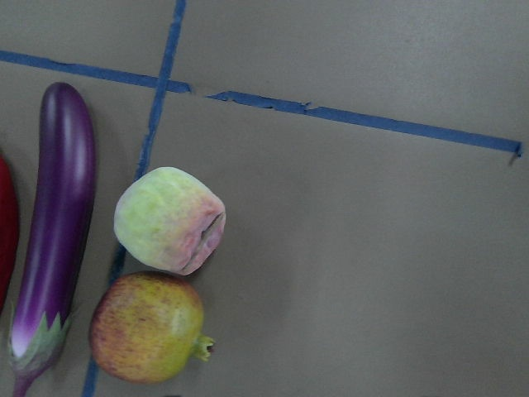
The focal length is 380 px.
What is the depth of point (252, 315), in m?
0.315
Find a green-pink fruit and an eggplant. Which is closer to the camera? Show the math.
Green-pink fruit: pixel (169, 218), depth ≈ 25.1 cm
Eggplant: pixel (63, 207), depth ≈ 30.2 cm
Compare the depths: 25.1 < 30.2
Closer: green-pink fruit
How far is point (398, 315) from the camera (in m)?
0.307
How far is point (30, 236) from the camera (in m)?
0.308
